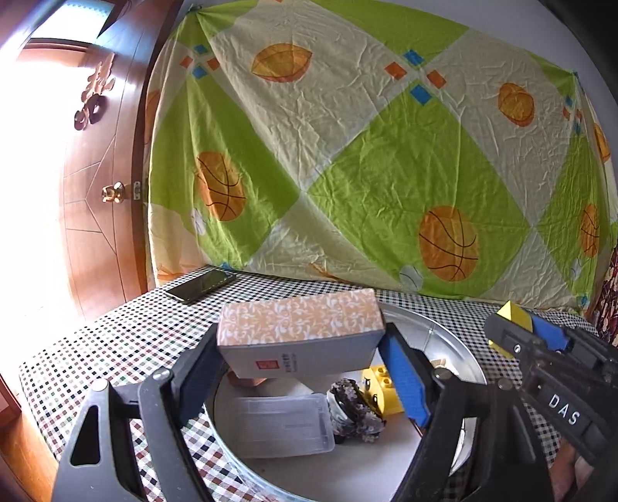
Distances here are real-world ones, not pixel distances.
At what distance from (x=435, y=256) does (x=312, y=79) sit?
1.492 feet

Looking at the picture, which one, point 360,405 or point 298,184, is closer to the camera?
point 360,405

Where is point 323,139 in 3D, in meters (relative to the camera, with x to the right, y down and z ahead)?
(0.041, -0.246, 0.421)

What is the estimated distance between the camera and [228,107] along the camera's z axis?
44.5 centimetres

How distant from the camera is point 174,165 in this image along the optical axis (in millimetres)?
507

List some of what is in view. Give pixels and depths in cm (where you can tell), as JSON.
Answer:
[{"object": "sheet", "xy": [348, 155], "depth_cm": 42.0}, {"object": "wooden door", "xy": [101, 193]}, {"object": "clear case", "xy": [286, 425]}, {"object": "phone", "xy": [201, 285], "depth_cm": 46.4}, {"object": "box", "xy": [299, 332], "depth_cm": 9.8}, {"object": "round metal tray", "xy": [444, 340], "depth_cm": 24.0}]

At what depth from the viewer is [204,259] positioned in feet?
1.914

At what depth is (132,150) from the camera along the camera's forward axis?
0.481 meters

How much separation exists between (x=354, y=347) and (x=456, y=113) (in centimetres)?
51.2

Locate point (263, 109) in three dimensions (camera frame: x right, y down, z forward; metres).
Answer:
(-0.083, -0.331, 0.422)

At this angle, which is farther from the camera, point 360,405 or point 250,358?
point 360,405

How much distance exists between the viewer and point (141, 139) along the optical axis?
0.486 metres

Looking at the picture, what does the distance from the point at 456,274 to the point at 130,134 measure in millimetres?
923

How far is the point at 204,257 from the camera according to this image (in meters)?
0.582

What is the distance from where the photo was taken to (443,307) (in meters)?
0.434

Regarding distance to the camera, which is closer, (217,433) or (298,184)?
(217,433)

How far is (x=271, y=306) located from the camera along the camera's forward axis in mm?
108

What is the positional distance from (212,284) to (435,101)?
0.608 meters
